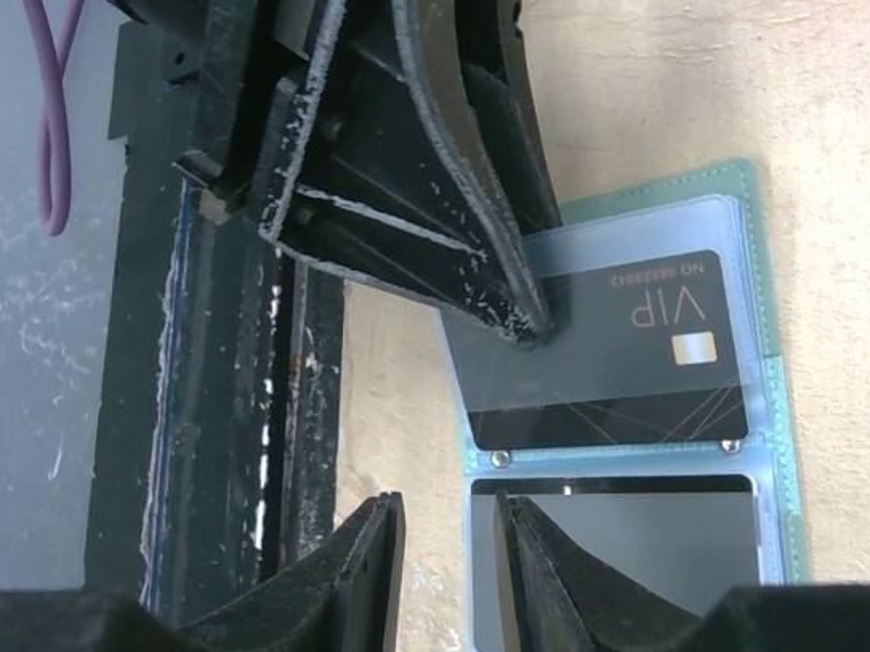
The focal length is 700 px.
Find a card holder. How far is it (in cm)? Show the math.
Location: (632, 414)
Endpoints: (461, 449), (789, 412)
Span in the image = √((789 − 461)² + (449 − 412)²) = 330 px
Real span ≈ 10.4 cm
Depth = focal length × real span / span in the image = 700 × 10.4 / 330 = 22.1 cm
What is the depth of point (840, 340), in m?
0.187
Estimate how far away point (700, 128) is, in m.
0.215
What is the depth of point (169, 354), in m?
0.320
